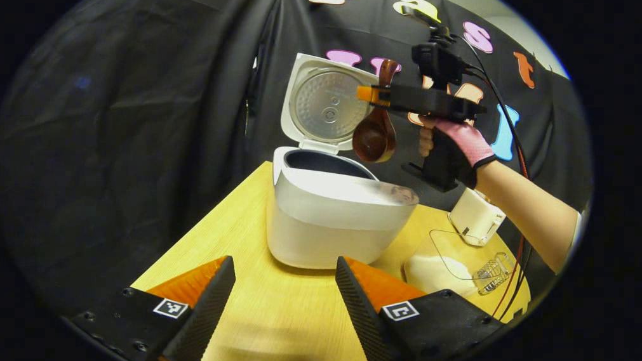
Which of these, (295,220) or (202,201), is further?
(202,201)

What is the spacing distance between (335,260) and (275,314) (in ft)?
0.43

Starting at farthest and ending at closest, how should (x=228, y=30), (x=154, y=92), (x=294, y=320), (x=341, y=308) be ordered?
(x=228, y=30) > (x=154, y=92) > (x=341, y=308) > (x=294, y=320)

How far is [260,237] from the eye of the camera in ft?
1.16

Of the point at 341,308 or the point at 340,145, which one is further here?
the point at 340,145

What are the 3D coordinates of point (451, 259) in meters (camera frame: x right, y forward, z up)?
(0.326, 0.383, -0.213)

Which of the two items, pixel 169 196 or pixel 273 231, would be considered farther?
pixel 169 196

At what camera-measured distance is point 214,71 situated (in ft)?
1.63

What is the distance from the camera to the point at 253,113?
75.4cm

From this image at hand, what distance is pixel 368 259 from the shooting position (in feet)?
1.05

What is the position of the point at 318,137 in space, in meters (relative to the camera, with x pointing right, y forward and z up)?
(-0.004, 0.473, 0.116)

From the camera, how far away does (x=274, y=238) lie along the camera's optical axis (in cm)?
28.1

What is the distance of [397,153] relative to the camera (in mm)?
779

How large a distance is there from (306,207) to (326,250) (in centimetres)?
9.4

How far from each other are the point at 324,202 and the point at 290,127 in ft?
0.92

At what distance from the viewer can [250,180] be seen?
0.56m

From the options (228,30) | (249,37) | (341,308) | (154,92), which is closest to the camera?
(341,308)

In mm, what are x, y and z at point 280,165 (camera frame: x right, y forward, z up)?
(-71, 352, 31)

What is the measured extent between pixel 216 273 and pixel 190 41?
0.62 metres

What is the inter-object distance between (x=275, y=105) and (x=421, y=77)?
0.60m

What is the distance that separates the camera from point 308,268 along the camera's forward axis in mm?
300

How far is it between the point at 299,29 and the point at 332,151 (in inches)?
26.07

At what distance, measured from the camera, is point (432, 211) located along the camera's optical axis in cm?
70.0
